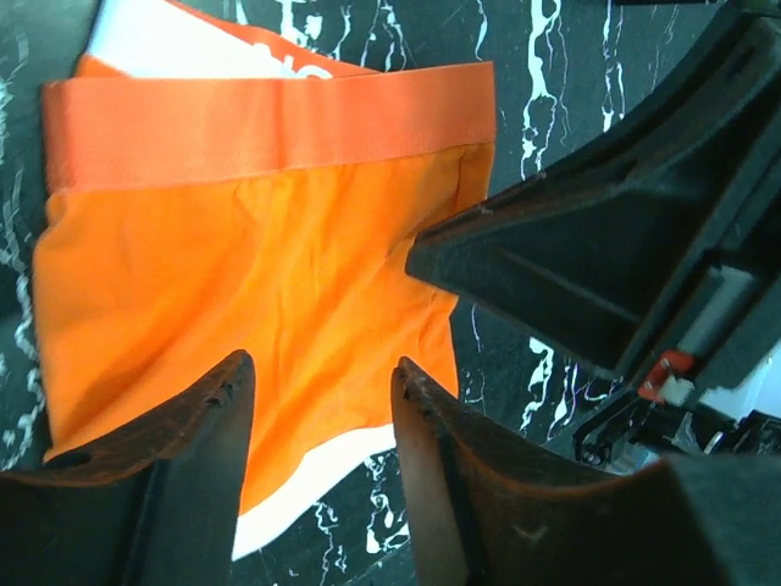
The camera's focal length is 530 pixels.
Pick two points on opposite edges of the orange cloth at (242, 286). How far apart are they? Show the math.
Real span ≈ 15.9 cm
Endpoints: (34, 284), (434, 288)
Apparent span = √((434 − 34)² + (288 − 284)²) = 400 px
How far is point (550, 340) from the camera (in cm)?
17.6
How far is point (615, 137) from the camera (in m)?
0.156
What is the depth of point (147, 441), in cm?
8.3
